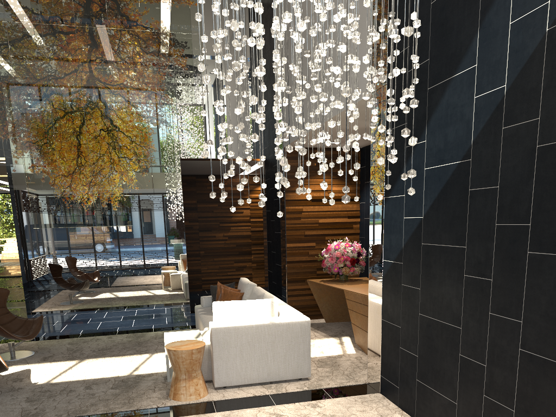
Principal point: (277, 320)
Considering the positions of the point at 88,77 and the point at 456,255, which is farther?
the point at 88,77

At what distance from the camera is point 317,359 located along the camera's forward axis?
575 cm

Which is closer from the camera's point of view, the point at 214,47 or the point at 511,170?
the point at 214,47

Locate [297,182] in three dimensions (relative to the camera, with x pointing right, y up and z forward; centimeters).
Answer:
(31, 221, 749)

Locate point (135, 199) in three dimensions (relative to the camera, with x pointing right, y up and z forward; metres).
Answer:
(-2.51, 2.14, 8.23)

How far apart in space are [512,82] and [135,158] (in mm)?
5944

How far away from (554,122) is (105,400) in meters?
4.17

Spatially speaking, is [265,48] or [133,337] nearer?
[133,337]

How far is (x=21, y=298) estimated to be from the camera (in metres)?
11.3

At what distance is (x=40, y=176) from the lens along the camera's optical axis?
699 cm

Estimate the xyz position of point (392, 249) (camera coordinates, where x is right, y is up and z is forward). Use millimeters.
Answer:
(1011, 629, 4120)

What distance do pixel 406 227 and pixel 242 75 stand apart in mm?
2001

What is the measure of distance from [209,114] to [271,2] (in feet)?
6.45

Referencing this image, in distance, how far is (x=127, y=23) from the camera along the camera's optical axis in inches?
270

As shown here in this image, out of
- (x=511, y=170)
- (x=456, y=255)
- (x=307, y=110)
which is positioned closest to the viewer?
(x=511, y=170)

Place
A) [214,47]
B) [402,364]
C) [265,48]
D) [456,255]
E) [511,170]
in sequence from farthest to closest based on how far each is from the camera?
[265,48], [402,364], [456,255], [511,170], [214,47]

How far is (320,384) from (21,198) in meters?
6.18

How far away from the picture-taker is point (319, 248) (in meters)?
7.79

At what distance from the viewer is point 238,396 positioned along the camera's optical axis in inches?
180

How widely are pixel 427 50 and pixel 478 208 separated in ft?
4.37

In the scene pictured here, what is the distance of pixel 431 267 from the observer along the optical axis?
3.54m

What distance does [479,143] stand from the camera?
292cm

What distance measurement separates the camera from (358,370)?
529cm
